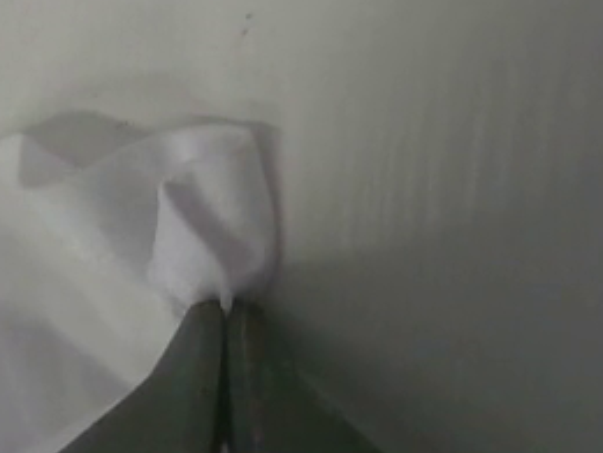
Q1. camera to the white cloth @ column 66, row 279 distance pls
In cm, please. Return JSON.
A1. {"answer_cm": 18.7}

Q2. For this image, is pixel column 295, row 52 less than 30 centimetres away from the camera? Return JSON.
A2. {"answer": true}

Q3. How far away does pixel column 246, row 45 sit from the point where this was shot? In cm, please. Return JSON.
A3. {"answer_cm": 14.9}

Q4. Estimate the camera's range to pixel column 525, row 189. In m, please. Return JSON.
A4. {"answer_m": 0.123}

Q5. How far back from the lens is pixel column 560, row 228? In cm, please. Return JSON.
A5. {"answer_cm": 12.1}

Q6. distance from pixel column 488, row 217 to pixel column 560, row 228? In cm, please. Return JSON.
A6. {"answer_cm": 1.0}

